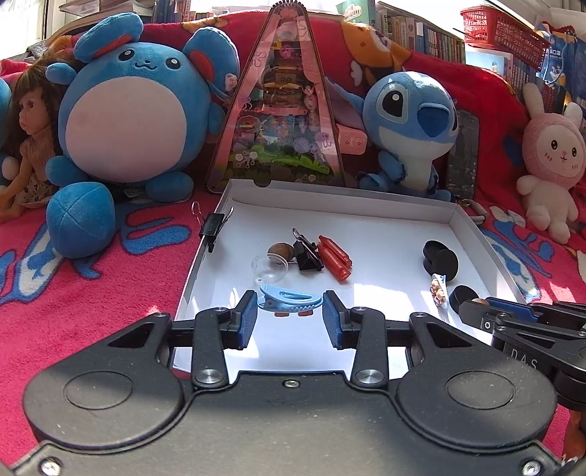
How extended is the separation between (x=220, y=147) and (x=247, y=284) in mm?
178

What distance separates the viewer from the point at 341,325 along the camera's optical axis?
0.335 feet

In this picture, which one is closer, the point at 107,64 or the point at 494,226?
the point at 107,64

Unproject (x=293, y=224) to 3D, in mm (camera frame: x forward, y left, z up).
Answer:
(299, -3, 7)

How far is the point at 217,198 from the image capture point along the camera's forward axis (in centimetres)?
33.5

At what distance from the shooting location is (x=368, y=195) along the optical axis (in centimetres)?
31.5

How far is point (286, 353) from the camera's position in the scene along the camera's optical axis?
0.18m

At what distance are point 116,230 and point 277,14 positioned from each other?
289 millimetres

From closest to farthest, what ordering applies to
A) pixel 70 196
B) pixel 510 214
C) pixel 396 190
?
pixel 70 196 < pixel 396 190 < pixel 510 214

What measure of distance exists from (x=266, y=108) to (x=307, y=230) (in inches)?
6.02

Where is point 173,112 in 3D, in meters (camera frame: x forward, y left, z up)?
(0.256, 0.127, 0.127)

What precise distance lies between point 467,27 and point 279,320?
687 mm

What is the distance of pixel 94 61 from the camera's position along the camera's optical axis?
0.21 m

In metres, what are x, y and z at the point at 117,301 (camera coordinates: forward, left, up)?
(0.187, 0.143, -0.059)

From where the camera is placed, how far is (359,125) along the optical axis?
1.112 feet

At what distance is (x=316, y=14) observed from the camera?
0.33m

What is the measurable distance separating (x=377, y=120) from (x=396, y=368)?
0.918 ft

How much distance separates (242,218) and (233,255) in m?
0.06

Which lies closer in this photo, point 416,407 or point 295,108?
point 416,407

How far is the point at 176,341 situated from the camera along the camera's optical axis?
9.3cm

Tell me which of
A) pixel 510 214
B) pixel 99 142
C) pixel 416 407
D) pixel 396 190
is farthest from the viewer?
pixel 510 214

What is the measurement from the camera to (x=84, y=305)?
6.98 inches

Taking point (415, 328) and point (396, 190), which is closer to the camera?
point (415, 328)
